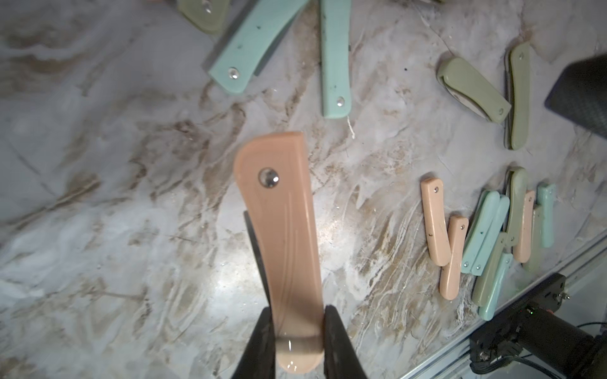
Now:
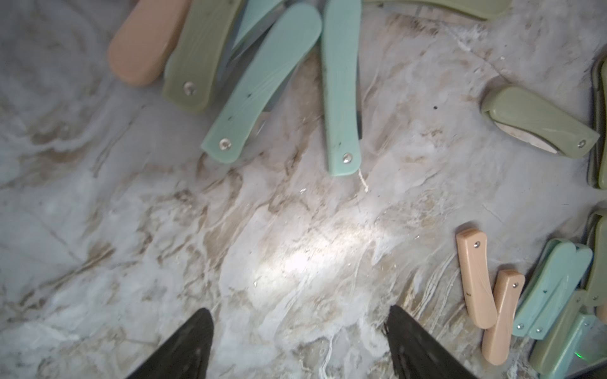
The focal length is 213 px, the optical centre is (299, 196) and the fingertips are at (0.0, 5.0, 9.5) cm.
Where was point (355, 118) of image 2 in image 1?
[348, 66]
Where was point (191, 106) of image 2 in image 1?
[205, 24]
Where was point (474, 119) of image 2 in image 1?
[432, 84]
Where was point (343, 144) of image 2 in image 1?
[337, 87]
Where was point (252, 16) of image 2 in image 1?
out of view
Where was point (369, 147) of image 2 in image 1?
[356, 98]
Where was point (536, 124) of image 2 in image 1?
[473, 92]
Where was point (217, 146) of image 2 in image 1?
[226, 74]
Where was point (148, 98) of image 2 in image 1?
[153, 16]
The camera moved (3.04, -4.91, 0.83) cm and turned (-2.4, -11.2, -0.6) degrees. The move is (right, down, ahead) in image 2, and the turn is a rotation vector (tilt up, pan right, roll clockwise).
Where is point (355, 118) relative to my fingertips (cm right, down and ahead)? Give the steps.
In image 1: (348, 66)
Lens distortion: small
Without the rotation = (348, 66) rotated by (2.4, 11.2, 0.6) degrees = (398, 44)
Shift in y = 44 - 118 = -74 px
Pixels from centre = 44 - 196 = -152 px
Depth = (focal length * move down - pixels from centre * move ahead) / shift = (213 * (-4.91) - (-152) * 0.83) / (-74) = (-1045.83 - (-126.16)) / (-74) = -919.67 / (-74) = 12.4 cm
Right of the camera ≈ 3.3 cm
Down from the camera ≈ -4.3 cm
From the fingertips = (right, down, depth) - fingertips = (3.3, -4.3, 12.4) - (0.0, 5.0, 9.5) = (3.3, -9.3, 2.9) cm
Would closing now pinch that exact spot? no
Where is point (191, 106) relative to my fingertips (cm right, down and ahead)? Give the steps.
In image 1: (205, 24)
Lens distortion: small
Without the rotation = (205, 24) rotated by (2.4, 11.2, 0.6) degrees = (251, 20)
Shift in y = 20 - 106 = -86 px
Pixels from centre = 20 - 196 = -176 px
Depth = (focal length * move down - pixels from centre * move ahead) / shift = (213 * (-4.91) - (-176) * 0.83) / (-86) = (-1045.83 - (-146.08)) / (-86) = -899.75 / (-86) = 10.5 cm
Right of the camera ≈ -5.3 cm
Down from the camera ≈ -4.2 cm
From the fingertips = (right, down, depth) - fingertips = (-5.3, -4.2, 10.5) - (0.0, 5.0, 9.5) = (-5.3, -9.2, 1.0) cm
Would closing now pinch that exact spot? no
